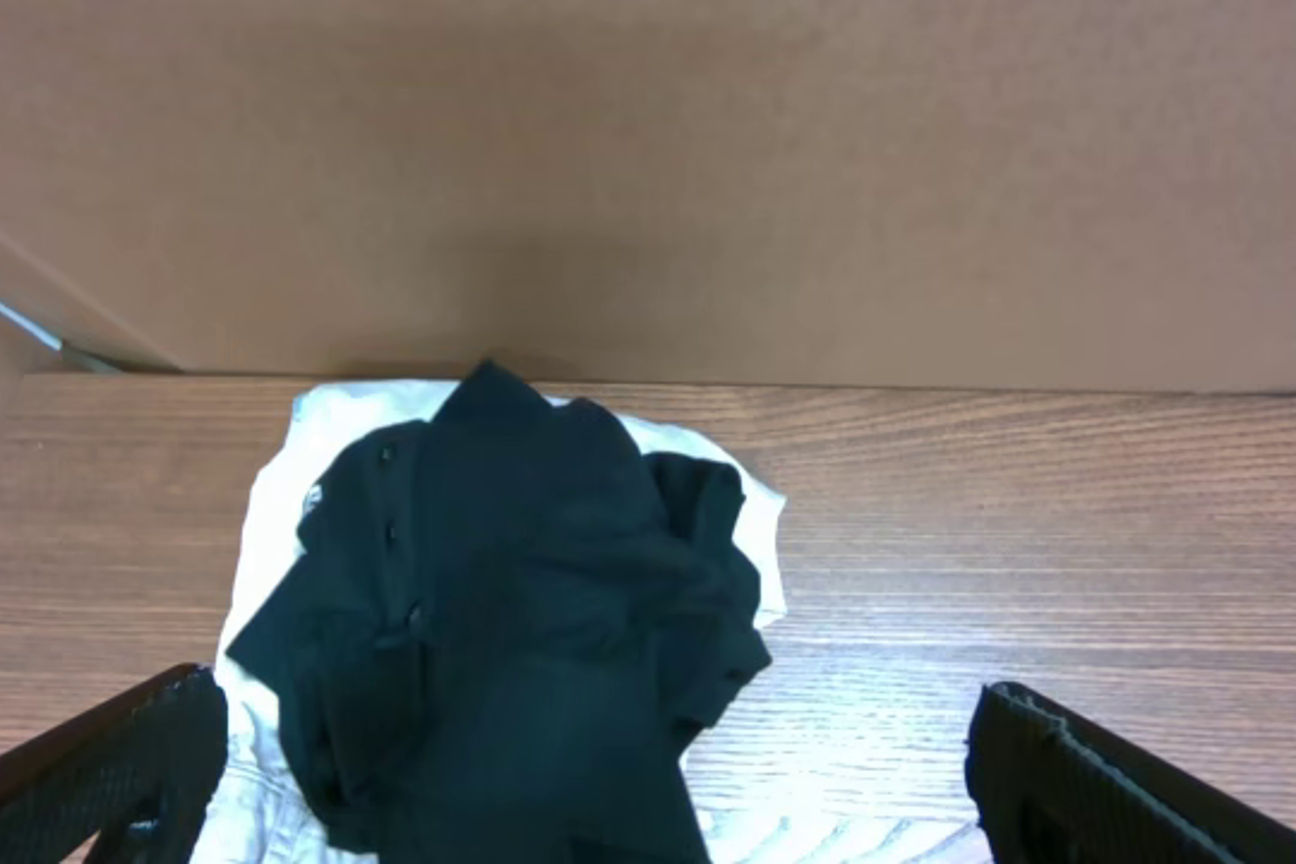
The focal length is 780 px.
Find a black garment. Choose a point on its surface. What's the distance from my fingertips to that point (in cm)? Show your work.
Where the fingertips would meet: at (594, 710), depth ~ 9.5 cm
Black garment: at (500, 644), depth ~ 31.2 cm
Ahead = object depth - fingertip depth = 31.2 - 9.5 = 21.7 cm
Right of the fingertips ~ -4.0 cm
Down from the fingertips ~ 5.0 cm
Distance = sqrt(ahead**2 + right**2 + down**2) = sqrt(21.7**2 + (-4.0)**2 + 5.0**2) = 22.6 cm
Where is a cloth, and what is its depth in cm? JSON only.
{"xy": [260, 826], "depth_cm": 32.9}
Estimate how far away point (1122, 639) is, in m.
0.440
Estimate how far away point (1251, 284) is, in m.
0.376
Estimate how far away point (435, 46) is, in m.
0.254
